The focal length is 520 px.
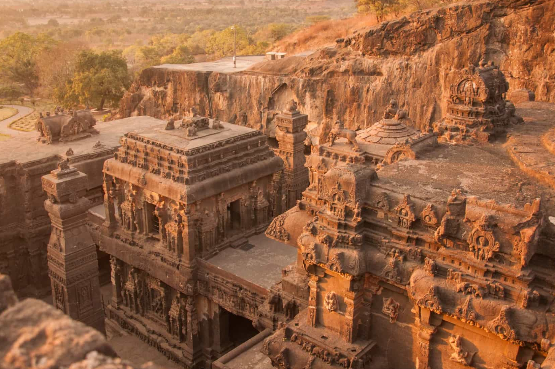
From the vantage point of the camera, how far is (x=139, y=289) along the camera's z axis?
63.8ft

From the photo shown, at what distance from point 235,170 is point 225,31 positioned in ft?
188

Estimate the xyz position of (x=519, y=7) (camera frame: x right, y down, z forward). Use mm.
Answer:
(13118, -9554, 27717)

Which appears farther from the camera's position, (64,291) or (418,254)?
(64,291)

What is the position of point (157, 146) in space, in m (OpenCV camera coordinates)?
(-4.08, -1.30, 17.93)

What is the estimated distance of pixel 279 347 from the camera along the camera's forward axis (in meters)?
11.5

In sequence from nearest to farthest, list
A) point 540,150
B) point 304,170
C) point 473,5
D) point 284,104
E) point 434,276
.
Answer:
1. point 434,276
2. point 540,150
3. point 304,170
4. point 473,5
5. point 284,104

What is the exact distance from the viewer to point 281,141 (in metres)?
21.8

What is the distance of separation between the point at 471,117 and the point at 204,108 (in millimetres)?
26457

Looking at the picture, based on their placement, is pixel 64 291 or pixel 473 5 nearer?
pixel 64 291

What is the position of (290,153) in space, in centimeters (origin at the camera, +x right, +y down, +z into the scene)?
(54, -130, 2165)

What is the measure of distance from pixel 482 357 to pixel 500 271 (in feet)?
6.09

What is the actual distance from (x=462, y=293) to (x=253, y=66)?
105 ft

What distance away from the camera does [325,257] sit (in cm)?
1076

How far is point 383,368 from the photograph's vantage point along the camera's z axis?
35.6 feet

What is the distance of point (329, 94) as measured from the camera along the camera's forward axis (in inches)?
1313

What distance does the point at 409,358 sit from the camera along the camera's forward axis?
10.8 metres

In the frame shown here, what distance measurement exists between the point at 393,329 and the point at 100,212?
1501 centimetres

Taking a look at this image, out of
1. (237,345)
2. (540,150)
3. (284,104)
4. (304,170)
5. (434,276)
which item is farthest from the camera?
(284,104)

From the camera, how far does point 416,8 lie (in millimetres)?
39781

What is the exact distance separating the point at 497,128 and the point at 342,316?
7714 mm

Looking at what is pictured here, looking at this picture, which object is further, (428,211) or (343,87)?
(343,87)

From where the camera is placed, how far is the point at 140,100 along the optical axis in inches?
1634
